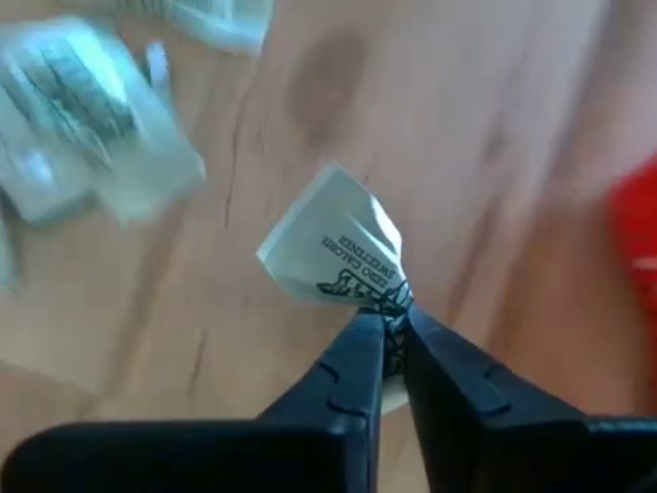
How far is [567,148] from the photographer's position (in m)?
0.12

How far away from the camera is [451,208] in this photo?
12.2 centimetres

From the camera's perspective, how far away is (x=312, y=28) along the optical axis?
0.12 metres

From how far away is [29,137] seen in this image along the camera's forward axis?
0.382ft

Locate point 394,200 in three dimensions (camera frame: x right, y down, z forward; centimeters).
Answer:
(1.9, -1.3, 12.3)

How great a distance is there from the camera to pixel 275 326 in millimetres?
122

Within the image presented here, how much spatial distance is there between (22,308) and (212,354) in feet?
0.17

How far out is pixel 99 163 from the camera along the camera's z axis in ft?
0.40

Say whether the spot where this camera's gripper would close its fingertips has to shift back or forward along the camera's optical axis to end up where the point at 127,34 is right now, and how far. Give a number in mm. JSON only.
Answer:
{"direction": "forward", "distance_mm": 18}

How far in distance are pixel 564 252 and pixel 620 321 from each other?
25 millimetres

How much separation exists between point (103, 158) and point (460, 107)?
99 mm

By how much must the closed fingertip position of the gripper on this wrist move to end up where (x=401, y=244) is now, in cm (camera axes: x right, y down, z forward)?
(0.3, -2.0, 1.4)

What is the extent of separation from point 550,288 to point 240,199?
0.09 m

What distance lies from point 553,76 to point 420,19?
1.63 inches

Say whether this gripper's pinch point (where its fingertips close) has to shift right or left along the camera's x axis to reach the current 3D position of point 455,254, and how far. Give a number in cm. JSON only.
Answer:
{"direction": "right", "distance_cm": 1.8}

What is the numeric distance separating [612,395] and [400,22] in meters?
0.12

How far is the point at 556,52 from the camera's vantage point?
12.3cm

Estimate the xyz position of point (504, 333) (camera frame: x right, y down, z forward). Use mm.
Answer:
(49, 24, 120)

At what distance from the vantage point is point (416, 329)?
0.09 metres

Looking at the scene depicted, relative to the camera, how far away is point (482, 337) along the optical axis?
0.12 metres

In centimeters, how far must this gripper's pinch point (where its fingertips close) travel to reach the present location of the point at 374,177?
4.1

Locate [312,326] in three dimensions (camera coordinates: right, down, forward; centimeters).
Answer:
(-0.4, 2.2, 12.2)
